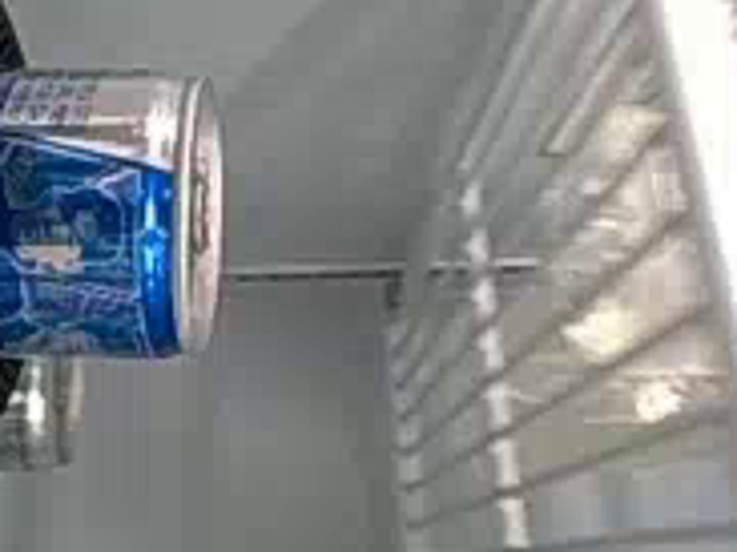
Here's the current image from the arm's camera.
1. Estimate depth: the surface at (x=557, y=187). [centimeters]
approximately 21.9 cm
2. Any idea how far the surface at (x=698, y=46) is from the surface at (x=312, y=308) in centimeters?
approximately 36.0 cm
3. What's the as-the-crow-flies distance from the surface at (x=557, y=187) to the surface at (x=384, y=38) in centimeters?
approximately 7.8 cm
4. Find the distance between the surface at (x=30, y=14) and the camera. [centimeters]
approximately 23.3 cm
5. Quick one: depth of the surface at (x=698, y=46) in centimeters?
approximately 14.6 cm
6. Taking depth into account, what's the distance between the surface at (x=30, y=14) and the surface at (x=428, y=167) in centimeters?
approximately 17.3 cm
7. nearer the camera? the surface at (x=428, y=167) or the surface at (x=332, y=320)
the surface at (x=428, y=167)
